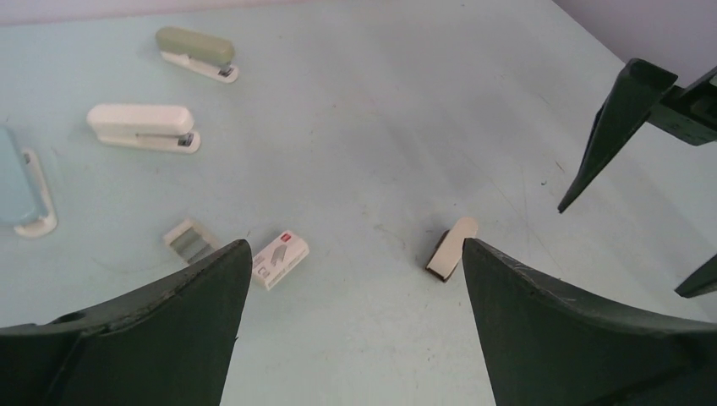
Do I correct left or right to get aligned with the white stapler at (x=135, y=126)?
To bring the tool in line with the white stapler at (x=135, y=126), nudge it left.

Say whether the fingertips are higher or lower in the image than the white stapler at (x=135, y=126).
The fingertips are lower in the image.

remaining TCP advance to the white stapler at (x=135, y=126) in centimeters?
Only counting the approach direction, the white stapler at (x=135, y=126) is forward of the fingertip plane by 21.9 cm.

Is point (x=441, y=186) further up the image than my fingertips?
Yes.

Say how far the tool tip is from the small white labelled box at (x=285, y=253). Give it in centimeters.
The separation between the fingertips and the small white labelled box measures 20.5 cm.

